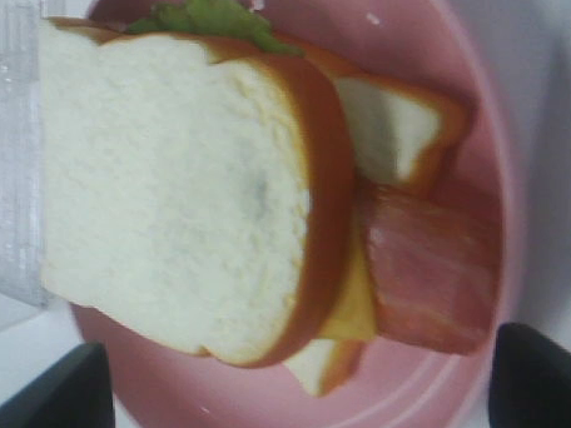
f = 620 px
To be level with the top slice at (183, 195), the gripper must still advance 78 mm.
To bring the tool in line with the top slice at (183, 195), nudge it left.
